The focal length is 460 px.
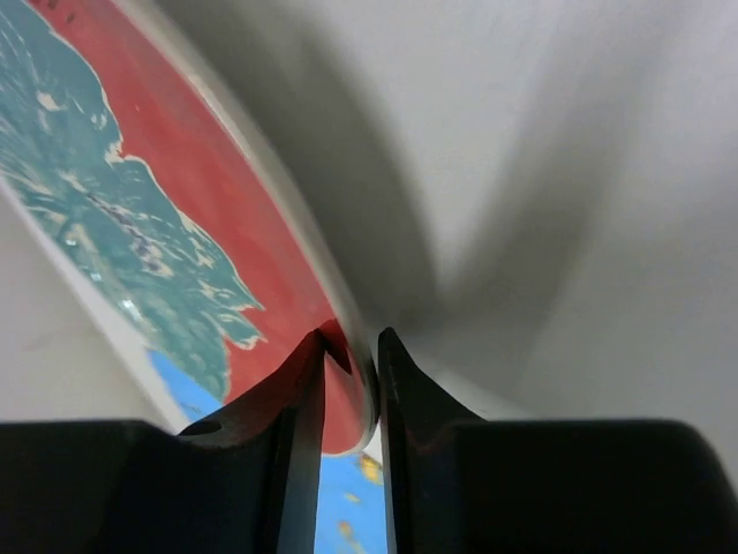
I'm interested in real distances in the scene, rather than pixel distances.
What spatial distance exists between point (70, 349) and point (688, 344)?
61.0 cm

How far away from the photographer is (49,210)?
0.791 feet

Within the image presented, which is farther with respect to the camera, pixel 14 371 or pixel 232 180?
pixel 14 371

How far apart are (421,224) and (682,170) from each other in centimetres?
5.6

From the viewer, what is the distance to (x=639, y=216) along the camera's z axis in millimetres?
82

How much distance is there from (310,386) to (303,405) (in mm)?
11

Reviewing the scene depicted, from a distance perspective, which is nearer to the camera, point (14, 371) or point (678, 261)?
point (678, 261)

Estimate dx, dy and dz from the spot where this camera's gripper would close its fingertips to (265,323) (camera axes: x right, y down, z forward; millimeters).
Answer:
(-36, -2, 29)

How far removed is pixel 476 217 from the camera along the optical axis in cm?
10.3

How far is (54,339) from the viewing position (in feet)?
1.662

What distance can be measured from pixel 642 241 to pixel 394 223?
5.7 centimetres

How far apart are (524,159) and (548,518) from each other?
73 mm

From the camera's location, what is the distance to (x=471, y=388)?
14.7 centimetres

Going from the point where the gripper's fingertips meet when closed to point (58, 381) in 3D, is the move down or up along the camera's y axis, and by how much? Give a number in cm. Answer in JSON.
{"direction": "down", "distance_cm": 10.2}

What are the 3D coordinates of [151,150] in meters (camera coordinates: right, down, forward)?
(-0.074, -0.044, 0.153)

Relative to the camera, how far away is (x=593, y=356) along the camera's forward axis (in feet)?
0.357

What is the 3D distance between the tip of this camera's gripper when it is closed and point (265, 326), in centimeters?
4.7

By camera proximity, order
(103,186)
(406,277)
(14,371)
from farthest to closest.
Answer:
(14,371)
(103,186)
(406,277)

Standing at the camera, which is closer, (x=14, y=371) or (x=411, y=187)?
(x=411, y=187)

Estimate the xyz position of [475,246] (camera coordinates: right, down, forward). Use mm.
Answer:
(25, -8, 109)

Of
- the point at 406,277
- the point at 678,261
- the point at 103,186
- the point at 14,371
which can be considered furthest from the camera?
the point at 14,371

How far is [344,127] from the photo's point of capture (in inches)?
4.30

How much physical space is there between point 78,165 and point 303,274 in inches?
5.05

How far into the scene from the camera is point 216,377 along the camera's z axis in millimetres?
250

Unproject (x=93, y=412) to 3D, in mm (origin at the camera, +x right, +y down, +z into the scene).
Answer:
(-378, 180, 615)

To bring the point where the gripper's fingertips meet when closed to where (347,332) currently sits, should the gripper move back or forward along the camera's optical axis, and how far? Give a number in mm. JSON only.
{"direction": "back", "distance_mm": 26}

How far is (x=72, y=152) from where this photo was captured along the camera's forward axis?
0.620 feet
